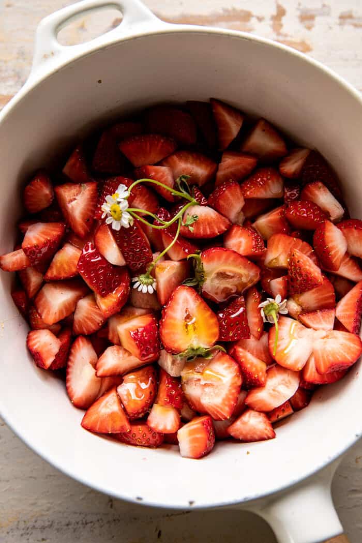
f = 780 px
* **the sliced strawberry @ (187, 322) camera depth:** 0.443 m
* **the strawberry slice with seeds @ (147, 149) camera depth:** 0.456 m
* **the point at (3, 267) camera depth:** 0.444 m
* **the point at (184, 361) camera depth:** 0.452 m
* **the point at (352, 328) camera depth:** 0.445 m
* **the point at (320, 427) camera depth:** 0.430 m
